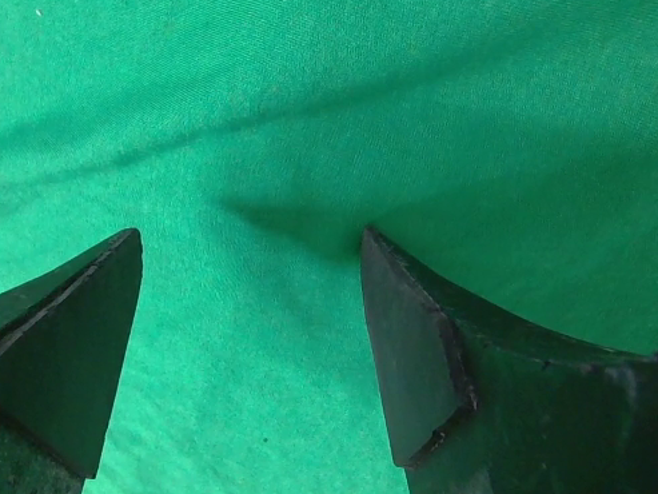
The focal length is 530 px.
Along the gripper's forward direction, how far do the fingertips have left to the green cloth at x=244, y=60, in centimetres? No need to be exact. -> Approximately 4 cm
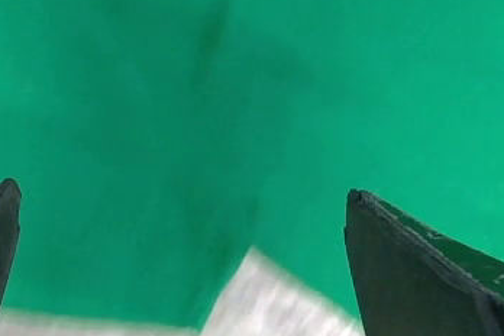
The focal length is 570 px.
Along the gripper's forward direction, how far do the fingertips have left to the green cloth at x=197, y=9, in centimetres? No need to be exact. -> Approximately 11 cm
